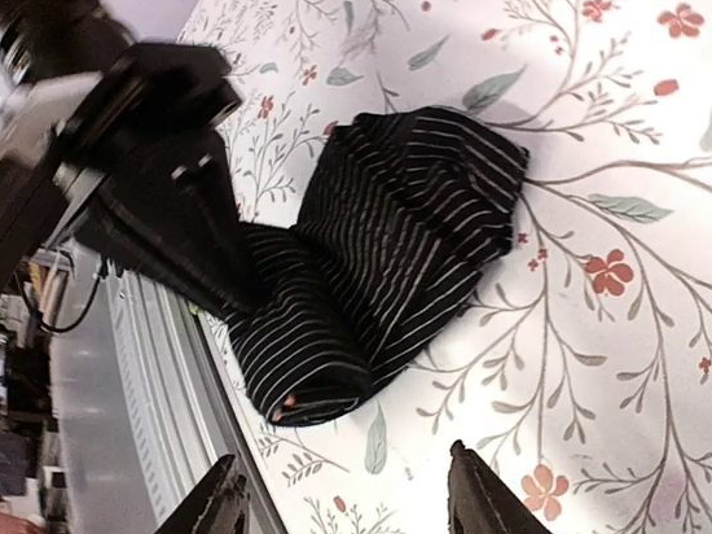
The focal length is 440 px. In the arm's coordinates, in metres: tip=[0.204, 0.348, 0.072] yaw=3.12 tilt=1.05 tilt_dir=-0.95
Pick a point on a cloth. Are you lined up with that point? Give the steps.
Cloth: pixel (409, 201)
Where the gripper would land, going straight down: (487, 439)
Offset right in the image ≈ -0.013 m
Offset up in the image ≈ 0.087 m
Image right, in the arm's axes = (cos(yaw), sin(yaw)) = (cos(3.12), sin(3.12)) = (-1.000, 0.022)
Image up, in the arm's axes = (-sin(yaw), cos(yaw)) = (-0.022, -1.000)
Move = offset right × image right + offset up × image up = -0.013 × (-1.000, 0.022) + 0.087 × (-0.022, -1.000) = (0.011, -0.087) m
Target = tip + move = (0.204, 0.348) + (0.011, -0.087) = (0.215, 0.261) m
Distance to move = √(0.011² + (-0.087)²) = 0.088 m
Lined up (within 0.02 m)? 0.088 ≥ 0.02, so no
